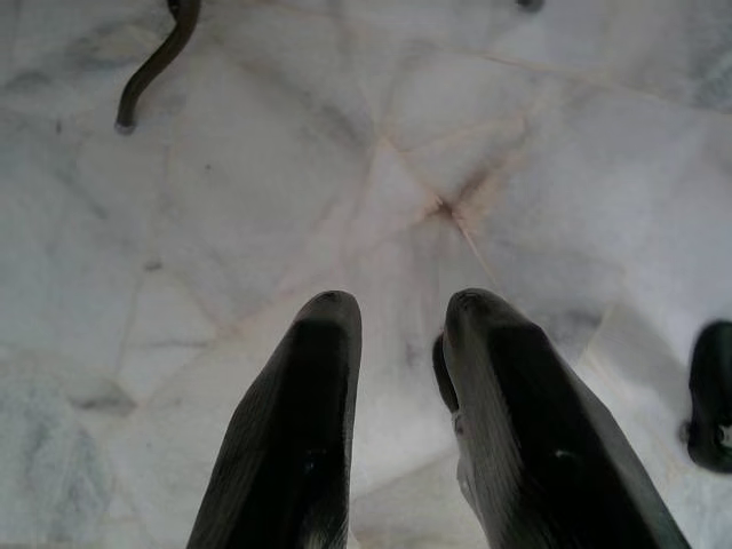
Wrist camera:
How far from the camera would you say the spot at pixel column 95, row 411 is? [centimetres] 76.7 centimetres.
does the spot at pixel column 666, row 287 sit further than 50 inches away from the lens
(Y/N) N.
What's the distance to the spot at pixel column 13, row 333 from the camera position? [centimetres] 81.2 centimetres.
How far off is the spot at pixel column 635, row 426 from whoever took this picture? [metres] 0.638 metres.
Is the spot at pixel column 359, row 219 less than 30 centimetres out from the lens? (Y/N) N.
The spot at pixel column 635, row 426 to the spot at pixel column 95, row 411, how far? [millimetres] 836 millimetres.
